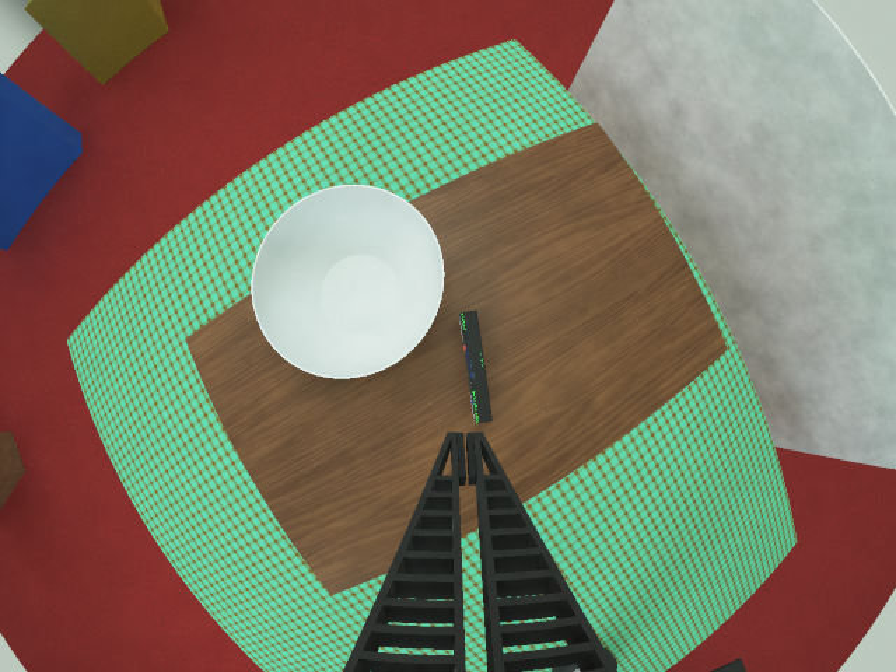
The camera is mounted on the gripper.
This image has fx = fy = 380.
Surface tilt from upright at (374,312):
90 deg
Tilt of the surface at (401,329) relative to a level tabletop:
45 deg
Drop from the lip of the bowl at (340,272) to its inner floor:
7.3 cm
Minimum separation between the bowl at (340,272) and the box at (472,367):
3.0 cm
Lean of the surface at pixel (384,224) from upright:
34 deg
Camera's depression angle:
85 deg
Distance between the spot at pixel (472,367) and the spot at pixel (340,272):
15.6 cm
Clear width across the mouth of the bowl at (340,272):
15.5 cm
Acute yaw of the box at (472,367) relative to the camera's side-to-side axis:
82 deg
